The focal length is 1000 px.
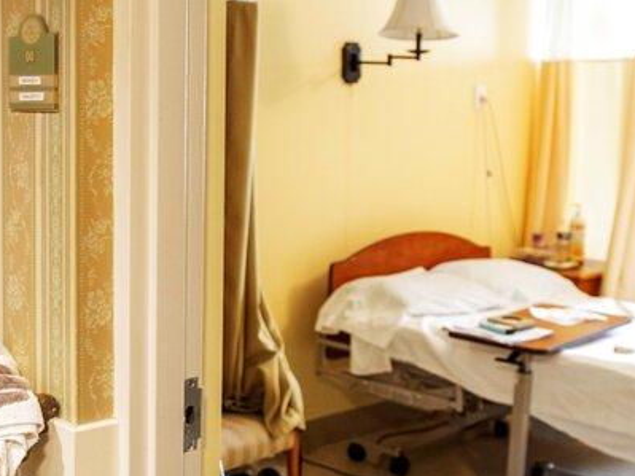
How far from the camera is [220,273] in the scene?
1.67m

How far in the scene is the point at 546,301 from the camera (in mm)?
4489

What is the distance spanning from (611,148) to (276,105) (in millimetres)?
2387

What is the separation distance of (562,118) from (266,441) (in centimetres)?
269

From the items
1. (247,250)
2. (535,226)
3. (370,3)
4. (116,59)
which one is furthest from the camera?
(535,226)

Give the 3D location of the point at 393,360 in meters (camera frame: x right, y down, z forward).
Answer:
(0.29, 0.49, 4.06)

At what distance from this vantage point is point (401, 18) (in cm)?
423

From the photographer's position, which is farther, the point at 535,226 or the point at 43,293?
the point at 535,226

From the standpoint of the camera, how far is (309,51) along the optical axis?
4.17m

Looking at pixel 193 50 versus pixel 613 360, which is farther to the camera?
pixel 613 360

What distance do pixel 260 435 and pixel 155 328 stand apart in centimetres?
180

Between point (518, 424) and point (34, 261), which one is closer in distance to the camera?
point (34, 261)

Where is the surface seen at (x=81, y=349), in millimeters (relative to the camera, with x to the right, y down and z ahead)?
(-366, 173, 1514)

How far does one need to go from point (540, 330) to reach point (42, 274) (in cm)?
252

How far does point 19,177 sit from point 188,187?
0.29 m

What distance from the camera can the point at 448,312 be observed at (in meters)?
4.14

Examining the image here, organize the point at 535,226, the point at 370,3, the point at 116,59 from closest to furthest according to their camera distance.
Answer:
the point at 116,59
the point at 370,3
the point at 535,226

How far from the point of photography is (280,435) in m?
3.30

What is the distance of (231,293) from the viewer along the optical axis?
3.29 m

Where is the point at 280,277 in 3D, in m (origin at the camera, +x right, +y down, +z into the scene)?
(-0.16, 0.17, 4.22)

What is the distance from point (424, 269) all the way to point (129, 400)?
10.2 ft

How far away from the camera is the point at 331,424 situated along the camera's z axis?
4.50 meters

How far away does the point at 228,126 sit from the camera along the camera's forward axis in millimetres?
3318
